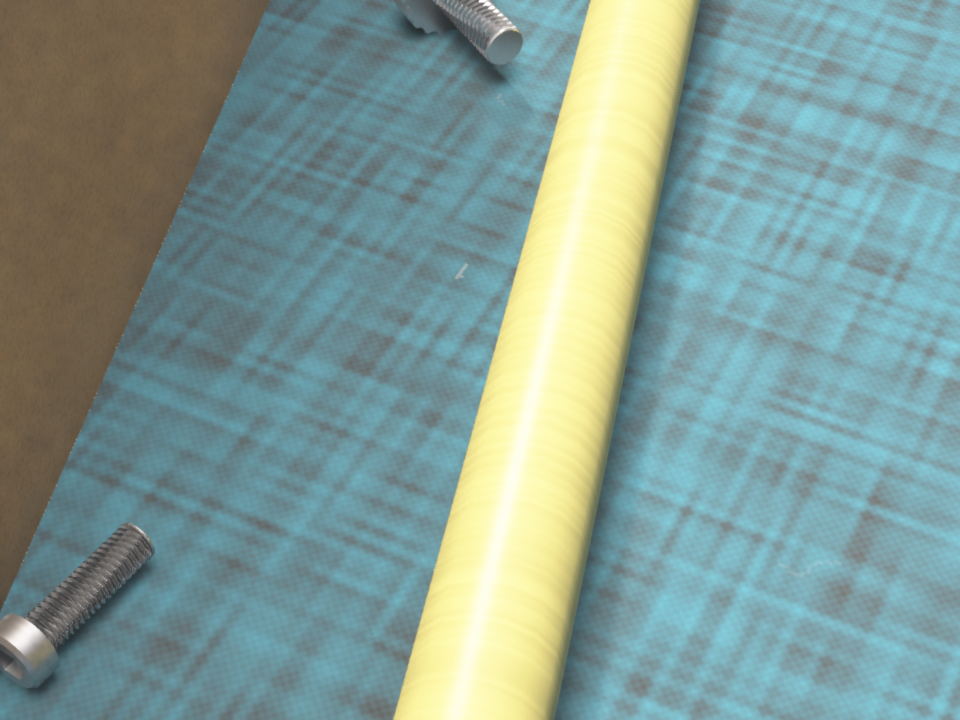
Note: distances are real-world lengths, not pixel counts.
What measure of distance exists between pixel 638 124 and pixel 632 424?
0.066 metres

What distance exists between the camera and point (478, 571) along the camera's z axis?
0.292 meters

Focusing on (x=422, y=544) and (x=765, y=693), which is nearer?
(x=765, y=693)

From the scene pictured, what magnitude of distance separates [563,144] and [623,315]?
48 mm

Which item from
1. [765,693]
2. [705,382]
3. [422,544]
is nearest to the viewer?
[765,693]

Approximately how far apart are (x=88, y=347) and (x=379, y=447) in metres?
0.059

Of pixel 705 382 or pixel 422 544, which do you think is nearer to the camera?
pixel 422 544

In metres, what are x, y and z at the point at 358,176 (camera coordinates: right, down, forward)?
(-0.027, -0.040, 0.398)

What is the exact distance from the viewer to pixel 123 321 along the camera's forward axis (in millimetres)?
364

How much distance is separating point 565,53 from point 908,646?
17.7cm

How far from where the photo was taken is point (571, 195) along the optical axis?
0.356m

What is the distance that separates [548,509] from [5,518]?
0.094 metres

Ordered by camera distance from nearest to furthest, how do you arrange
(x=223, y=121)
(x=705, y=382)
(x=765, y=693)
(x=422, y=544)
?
1. (x=765, y=693)
2. (x=422, y=544)
3. (x=705, y=382)
4. (x=223, y=121)

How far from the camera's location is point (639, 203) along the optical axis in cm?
36.1

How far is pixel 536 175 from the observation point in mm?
399

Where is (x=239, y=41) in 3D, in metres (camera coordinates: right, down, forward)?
(-0.056, -0.074, 0.422)

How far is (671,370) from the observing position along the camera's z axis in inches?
14.09

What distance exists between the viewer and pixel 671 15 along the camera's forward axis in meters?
0.401

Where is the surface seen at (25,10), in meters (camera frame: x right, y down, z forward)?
(-0.074, -0.057, 0.293)

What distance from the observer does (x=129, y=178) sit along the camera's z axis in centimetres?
35.6

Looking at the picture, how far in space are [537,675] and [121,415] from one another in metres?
0.109

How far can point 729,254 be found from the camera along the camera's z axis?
0.381m
